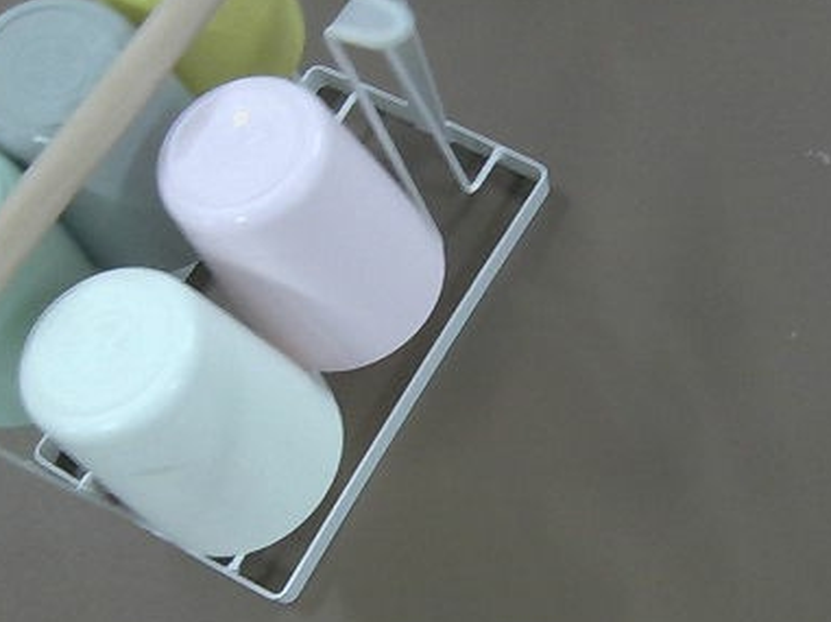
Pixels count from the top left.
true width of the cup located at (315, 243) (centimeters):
6.4
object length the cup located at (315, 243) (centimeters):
10.1
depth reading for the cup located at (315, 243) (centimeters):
31.3
